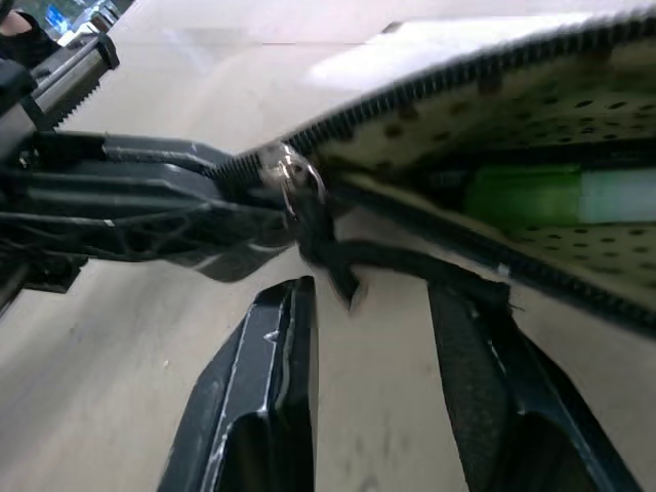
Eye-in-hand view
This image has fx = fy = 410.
farther target (the spot at x=413, y=269, the spot at x=80, y=407): the spot at x=80, y=407
the spot at x=415, y=16 z-depth: 23.1cm
range to the spot at x=72, y=328: 24.6cm
distance from the spot at x=72, y=328 to the spot at x=415, y=16: 27.6cm
the spot at x=252, y=79 to the spot at x=150, y=160 dist: 21.4cm
the spot at x=252, y=79 distance from viewpoint: 28.4cm
camera-to-spot at x=150, y=160 distance: 9.4cm
